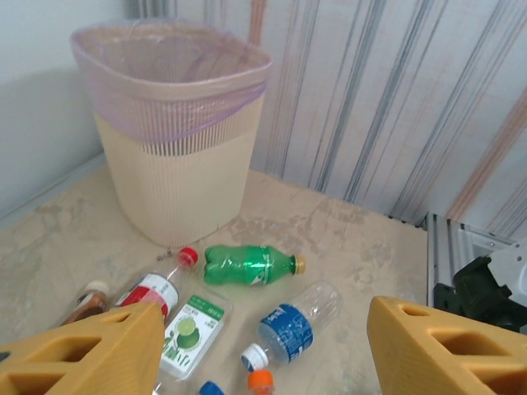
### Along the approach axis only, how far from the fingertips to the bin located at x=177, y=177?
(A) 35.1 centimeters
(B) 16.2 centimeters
(A)

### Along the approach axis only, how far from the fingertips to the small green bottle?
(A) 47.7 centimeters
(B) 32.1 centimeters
(B)

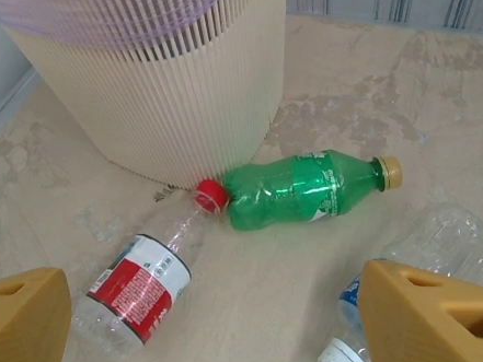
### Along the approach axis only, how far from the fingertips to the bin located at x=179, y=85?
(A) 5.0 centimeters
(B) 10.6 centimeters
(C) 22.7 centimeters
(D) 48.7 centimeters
(C)

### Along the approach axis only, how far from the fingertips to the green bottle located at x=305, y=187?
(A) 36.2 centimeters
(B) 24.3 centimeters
(B)

